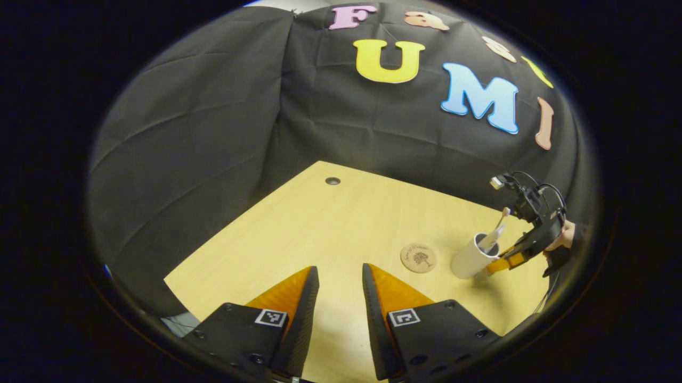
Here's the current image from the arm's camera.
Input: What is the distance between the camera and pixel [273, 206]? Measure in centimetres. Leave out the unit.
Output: 55.7
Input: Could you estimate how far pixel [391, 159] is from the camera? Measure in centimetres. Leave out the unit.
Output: 89.2
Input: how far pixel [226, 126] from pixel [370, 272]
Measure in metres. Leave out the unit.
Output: 1.023
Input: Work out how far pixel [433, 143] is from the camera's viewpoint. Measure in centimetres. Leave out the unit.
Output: 75.3
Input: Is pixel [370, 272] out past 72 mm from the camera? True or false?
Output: True.
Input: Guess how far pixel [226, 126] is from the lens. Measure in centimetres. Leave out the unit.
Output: 71.2
